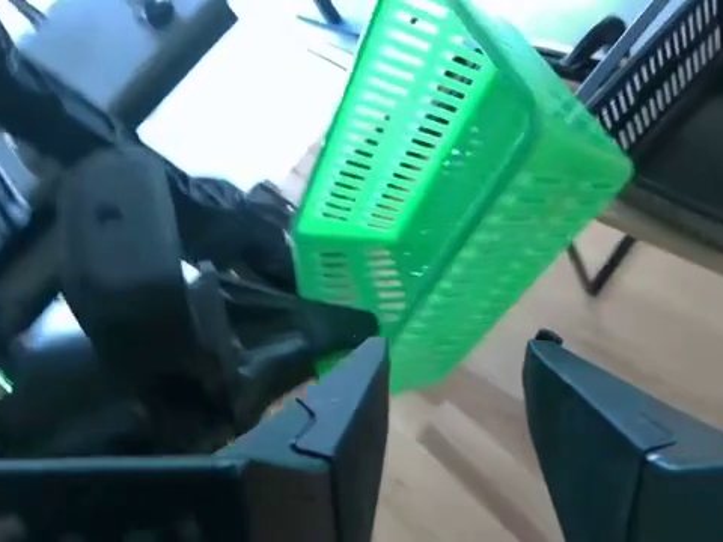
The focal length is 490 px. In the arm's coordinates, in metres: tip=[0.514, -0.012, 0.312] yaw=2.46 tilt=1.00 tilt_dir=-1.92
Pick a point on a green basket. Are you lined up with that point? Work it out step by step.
Green basket: pixel (472, 166)
Where the gripper would land if lowered straight down: (630, 506)
Offset right in the image: about -0.021 m
Offset up in the image: about 0.142 m
Image right, in the arm's axes = (cos(yaw), sin(yaw)) = (cos(2.46), sin(2.46)) = (-0.777, 0.630)
Image up, in the arm's axes = (-sin(yaw), cos(yaw)) = (-0.630, -0.777)
Move = offset right * image right + offset up * image up = -0.021 * (-0.777, 0.630) + 0.142 * (-0.630, -0.777) = (-0.073, -0.124) m
New position = tip + move = (0.514, -0.012) + (-0.073, -0.124) = (0.441, -0.136) m
Length of the move = sqrt((-0.073)^2 + (-0.124)^2) = 0.144 m
Lined up (within 0.02 m)? 0.144 >= 0.02, so no
